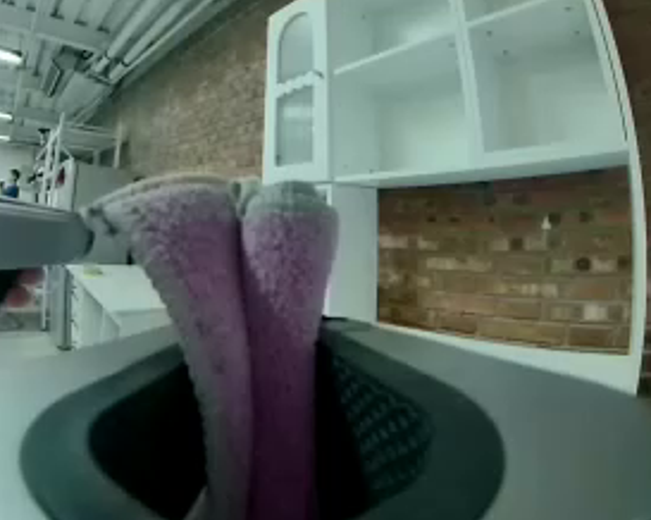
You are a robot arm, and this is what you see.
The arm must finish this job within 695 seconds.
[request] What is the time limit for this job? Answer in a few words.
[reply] 695 seconds
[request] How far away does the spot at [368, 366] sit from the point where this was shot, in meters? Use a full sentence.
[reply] From the viewpoint of this photo, the spot at [368, 366] is 0.09 m away.
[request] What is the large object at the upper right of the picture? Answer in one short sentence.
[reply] It is a white cabinet with open shelves.
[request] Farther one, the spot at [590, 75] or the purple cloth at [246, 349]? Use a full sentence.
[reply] Of the spot at [590, 75] and the purple cloth at [246, 349], the more distant from the viewpoint is the spot at [590, 75].
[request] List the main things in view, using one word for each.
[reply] Cloth, basket, cabinet, wall
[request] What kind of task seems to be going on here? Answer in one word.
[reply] Tidying
